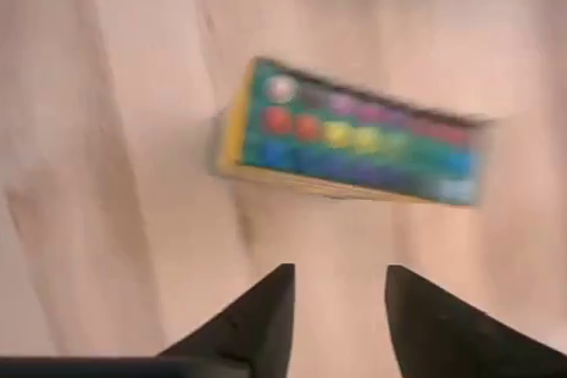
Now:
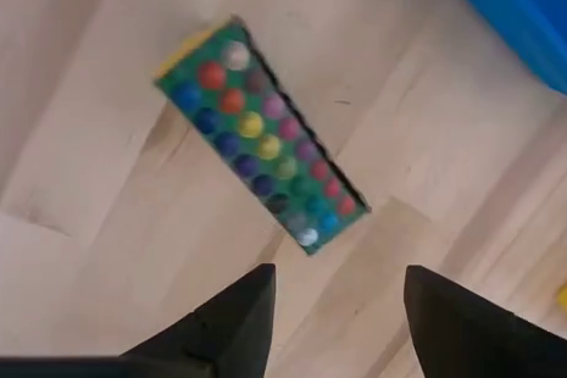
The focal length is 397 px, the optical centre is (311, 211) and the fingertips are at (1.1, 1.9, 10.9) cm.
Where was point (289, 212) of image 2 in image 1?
[429, 184]
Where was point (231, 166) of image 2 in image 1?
[348, 182]
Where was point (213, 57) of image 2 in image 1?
[266, 104]
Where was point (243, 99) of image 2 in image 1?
[313, 118]
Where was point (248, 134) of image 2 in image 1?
[340, 143]
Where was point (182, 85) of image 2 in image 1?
[262, 146]
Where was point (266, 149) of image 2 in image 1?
[365, 143]
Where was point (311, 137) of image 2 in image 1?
[386, 105]
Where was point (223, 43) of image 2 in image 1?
[264, 86]
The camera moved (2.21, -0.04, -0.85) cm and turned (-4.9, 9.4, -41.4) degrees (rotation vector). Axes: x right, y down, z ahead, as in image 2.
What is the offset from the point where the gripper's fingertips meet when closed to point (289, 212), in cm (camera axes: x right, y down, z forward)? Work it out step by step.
In image 1: (429, 184)
Lens distortion: small
With the camera's turn undone = (429, 184) rotated by (4.9, -9.4, 41.4) degrees = (367, 214)
Disparity in x = 367 - 289 = 78 px
Pixels from centre = 367 - 311 = 56 px
Depth = (focal length * move right - pixels from centre * move ahead) / disparity = (397 * 2.21 - 56 * (-0.85)) / 78 = (877.37 - (-47.6)) / 78 = 924.97 / 78 = 11.9 cm
Right of the camera = (x - centre x) * depth / focal length = (289 - 311) * 11.9 / 397 = -0.7 cm
Down from the camera = (y - centre y) * depth / focal length = (212 - 211) * 11.9 / 397 = 0.0 cm
From the fingertips = (right, down, depth) - fingertips = (-0.7, 0.0, 11.9) - (1.1, 1.9, 10.9) = (-1.8, -1.9, 1.0) cm
Is that point where the fingertips would close? no
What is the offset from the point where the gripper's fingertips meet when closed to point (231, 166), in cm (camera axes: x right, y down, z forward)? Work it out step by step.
In image 1: (348, 182)
Lens distortion: small
With the camera's turn undone = (348, 182) rotated by (4.9, -9.4, 41.4) degrees = (310, 160)
Disparity in x = 310 - 231 = 79 px
Pixels from centre = 310 - 311 = -1 px
Depth = (focal length * move right - pixels from centre * move ahead) / disparity = (397 * 2.21 - (-1) * (-0.85)) / 79 = (877.37 - 0.85) / 79 = 876.52 / 79 = 11.1 cm
Right of the camera = (x - centre x) * depth / focal length = (231 - 311) * 11.1 / 397 = -2.2 cm
Down from the camera = (y - centre y) * depth / focal length = (166 - 211) * 11.1 / 397 = -1.3 cm
From the fingertips = (right, down, depth) - fingertips = (-2.2, -1.3, 11.1) - (1.1, 1.9, 10.9) = (-3.3, -3.2, 0.2) cm
Is that point where the fingertips would close? no
